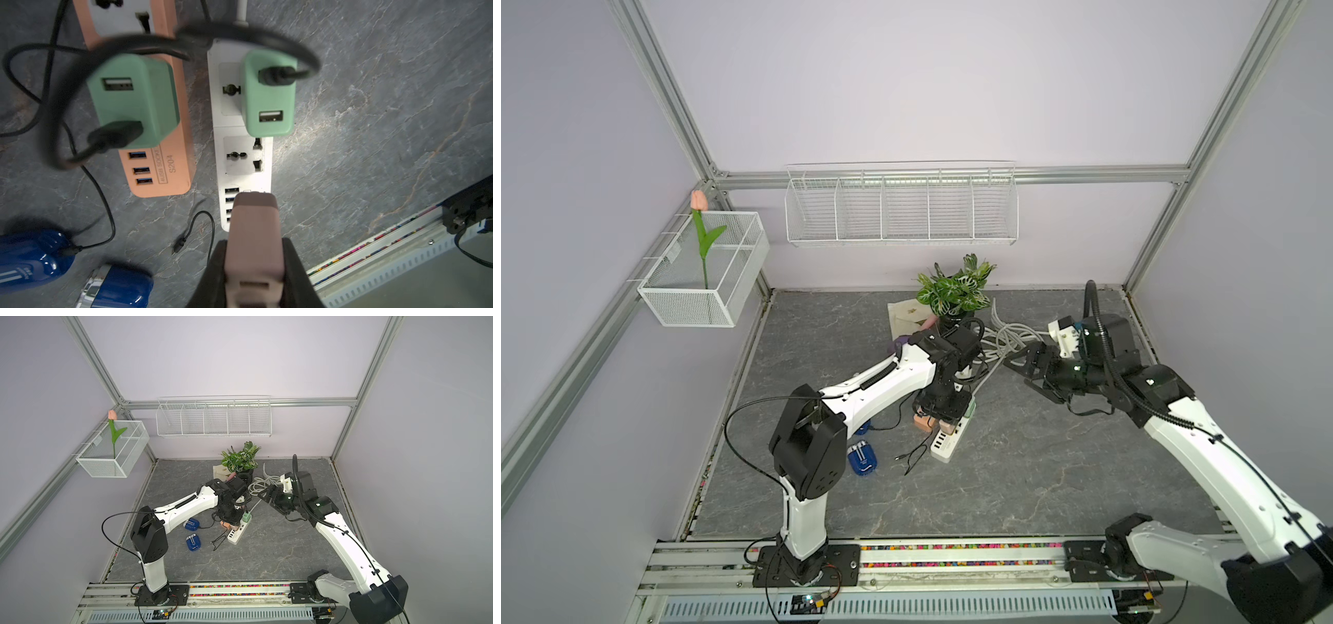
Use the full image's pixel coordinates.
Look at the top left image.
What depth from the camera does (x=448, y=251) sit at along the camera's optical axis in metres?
0.302

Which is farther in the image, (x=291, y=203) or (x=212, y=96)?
(x=291, y=203)

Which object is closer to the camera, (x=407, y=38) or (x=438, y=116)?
(x=407, y=38)

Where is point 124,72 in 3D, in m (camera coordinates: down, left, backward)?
(-0.032, 0.053, -0.073)

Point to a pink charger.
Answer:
(254, 212)

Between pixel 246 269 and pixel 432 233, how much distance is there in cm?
37.0

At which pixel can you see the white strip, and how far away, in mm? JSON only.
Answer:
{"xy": [246, 159], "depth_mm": 146}

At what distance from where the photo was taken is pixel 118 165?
0.537ft

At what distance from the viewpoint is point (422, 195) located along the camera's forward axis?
0.783ft

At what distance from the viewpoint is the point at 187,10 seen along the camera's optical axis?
0.421ft

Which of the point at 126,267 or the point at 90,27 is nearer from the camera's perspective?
the point at 90,27

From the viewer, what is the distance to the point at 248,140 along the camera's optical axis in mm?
140

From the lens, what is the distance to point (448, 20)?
158 millimetres

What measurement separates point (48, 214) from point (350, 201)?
1.100 feet

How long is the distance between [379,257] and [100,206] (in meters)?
0.397

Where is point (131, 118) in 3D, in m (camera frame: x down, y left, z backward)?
(-0.014, 0.054, -0.079)

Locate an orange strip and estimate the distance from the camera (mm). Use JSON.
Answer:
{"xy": [170, 170], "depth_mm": 140}

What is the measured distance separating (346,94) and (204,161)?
15.4 centimetres

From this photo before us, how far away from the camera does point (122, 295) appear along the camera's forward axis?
190 mm

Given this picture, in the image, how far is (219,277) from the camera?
0.222ft
